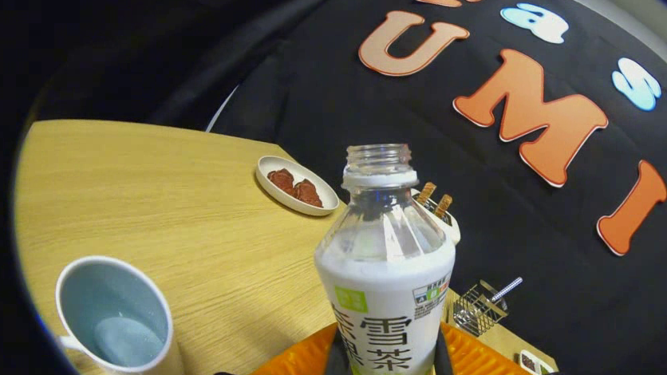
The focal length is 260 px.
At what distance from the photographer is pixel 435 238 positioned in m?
0.09

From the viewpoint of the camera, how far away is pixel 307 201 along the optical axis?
1.752 feet

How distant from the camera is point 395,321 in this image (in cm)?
8.3

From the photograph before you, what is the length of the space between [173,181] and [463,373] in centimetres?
46.3

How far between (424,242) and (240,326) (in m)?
0.23

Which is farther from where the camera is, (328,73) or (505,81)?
(328,73)

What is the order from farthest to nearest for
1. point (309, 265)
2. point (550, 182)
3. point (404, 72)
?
point (404, 72)
point (550, 182)
point (309, 265)

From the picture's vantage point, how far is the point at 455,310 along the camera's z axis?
0.37 metres

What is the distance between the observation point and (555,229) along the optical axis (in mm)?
431

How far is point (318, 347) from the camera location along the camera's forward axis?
109 millimetres

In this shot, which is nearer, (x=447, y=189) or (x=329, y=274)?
(x=329, y=274)

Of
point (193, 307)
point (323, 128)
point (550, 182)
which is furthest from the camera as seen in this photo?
point (323, 128)

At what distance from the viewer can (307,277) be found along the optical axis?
0.33 m

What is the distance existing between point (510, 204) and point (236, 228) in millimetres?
554

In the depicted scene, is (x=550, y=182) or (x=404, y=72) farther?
(x=404, y=72)

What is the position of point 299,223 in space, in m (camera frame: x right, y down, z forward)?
(-0.062, 0.071, 0.466)

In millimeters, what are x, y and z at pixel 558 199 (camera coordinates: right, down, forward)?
(501, 13, 431)

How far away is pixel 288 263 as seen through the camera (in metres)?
0.34

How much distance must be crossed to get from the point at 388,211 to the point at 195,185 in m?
0.41

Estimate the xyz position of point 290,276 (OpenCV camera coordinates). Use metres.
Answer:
(-0.060, 0.130, 0.322)

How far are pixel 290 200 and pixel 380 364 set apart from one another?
0.41 meters

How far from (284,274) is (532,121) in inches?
24.49

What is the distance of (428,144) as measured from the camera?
1.950 feet
